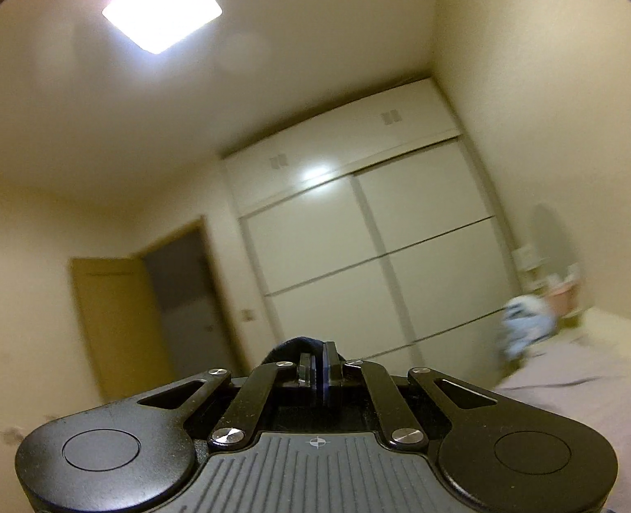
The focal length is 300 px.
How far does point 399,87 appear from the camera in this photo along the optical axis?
199.9 centimetres

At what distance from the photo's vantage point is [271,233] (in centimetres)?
208.5

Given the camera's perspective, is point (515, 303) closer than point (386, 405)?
No

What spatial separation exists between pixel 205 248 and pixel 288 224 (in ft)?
2.25

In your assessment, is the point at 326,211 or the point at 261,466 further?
the point at 326,211

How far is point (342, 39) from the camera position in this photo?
157.4 cm

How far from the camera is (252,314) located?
2.00 meters

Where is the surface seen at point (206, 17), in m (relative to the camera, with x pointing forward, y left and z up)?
(1.054, 0.510, 1.144)

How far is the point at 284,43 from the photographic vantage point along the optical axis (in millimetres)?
1503

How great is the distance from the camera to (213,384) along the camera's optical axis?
3.05 inches

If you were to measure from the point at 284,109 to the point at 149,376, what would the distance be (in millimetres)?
2241

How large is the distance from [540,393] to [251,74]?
214.5cm

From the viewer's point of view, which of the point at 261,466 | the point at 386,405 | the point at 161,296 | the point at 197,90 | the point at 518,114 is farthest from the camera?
the point at 161,296

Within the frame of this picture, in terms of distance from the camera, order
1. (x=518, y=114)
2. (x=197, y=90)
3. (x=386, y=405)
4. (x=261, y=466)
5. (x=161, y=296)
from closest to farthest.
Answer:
(x=261, y=466), (x=386, y=405), (x=518, y=114), (x=197, y=90), (x=161, y=296)

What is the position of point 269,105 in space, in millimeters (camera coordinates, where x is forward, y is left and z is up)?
(1985, 323, 1080)

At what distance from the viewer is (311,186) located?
2052mm

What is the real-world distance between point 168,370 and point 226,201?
1424 millimetres

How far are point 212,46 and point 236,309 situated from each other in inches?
66.60

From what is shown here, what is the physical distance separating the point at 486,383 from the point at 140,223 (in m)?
2.96

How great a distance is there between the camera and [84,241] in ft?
6.23

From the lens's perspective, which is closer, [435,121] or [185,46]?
[185,46]

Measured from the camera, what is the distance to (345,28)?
149.4cm

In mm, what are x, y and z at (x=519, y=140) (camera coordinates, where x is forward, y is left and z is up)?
(1329, -1126, 657)
